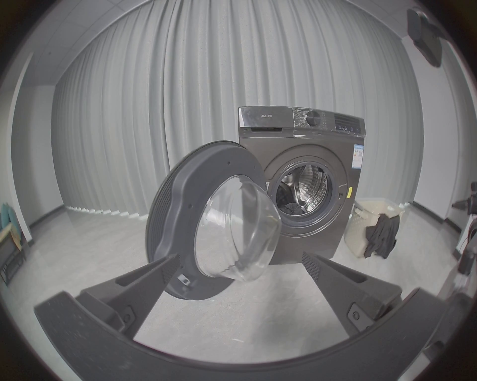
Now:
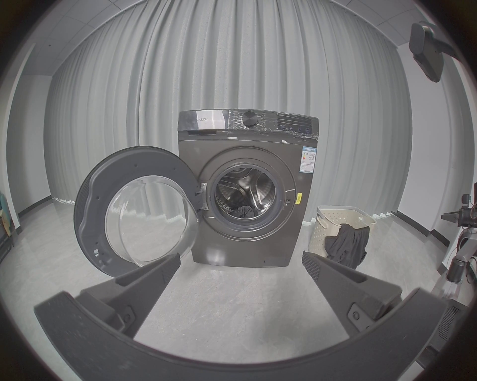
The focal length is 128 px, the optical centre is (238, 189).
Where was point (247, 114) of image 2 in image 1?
[311, 114]
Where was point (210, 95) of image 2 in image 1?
[241, 93]
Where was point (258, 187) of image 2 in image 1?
[300, 183]
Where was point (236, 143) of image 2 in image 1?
[302, 141]
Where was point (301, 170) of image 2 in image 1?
[352, 166]
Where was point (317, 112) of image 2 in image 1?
[343, 109]
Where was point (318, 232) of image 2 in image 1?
[356, 223]
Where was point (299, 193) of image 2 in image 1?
[350, 188]
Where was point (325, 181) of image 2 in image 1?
hidden
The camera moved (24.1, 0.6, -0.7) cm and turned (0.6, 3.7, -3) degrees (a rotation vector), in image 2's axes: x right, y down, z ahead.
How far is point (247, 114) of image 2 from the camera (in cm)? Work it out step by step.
In image 1: (311, 114)
Lens distortion: too large to triangulate
Depth ≈ 44.6 cm
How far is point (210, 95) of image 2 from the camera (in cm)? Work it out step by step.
In image 1: (241, 93)
Lens distortion: too large to triangulate
Depth ≈ 88.5 cm
